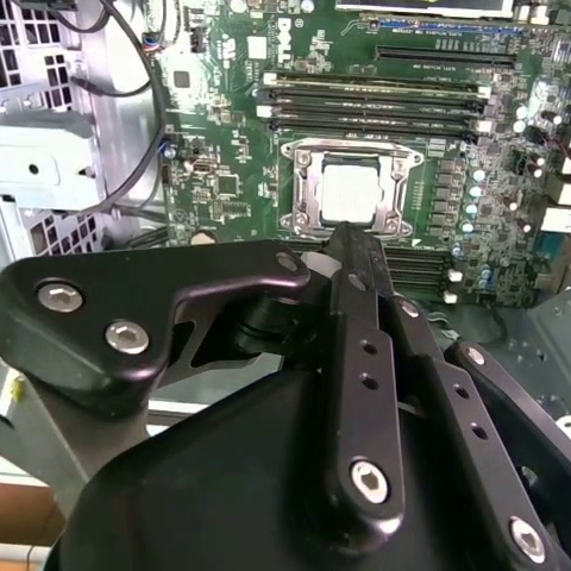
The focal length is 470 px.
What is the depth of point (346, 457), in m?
0.07
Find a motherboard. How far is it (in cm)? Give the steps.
Pixel: (400, 119)
Edge pixels: (162, 153), (559, 153)
Apparent size = 559 - 162 = 397 px
True size ≈ 29.0 cm
Distance = focal length × true size / apparent size = 470 × 29.0 / 397 = 34.3 cm
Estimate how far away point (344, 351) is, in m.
0.09
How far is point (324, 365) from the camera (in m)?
0.09
